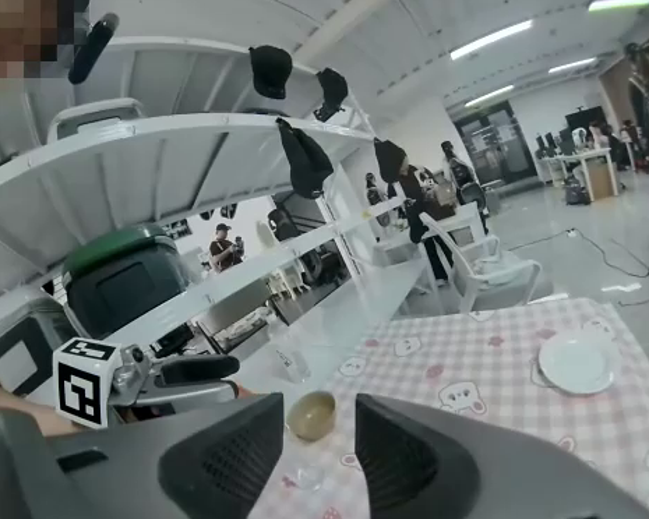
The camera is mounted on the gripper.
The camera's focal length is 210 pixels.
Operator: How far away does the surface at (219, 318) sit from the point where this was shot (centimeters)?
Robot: 103.6 centimeters
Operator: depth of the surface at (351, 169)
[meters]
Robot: 4.769 meters
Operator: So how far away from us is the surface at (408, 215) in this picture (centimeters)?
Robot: 122.7 centimeters
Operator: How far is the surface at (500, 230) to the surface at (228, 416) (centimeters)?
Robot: 398.1 centimeters
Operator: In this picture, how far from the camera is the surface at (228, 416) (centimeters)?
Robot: 6.5 centimeters
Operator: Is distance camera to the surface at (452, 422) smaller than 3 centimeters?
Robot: no
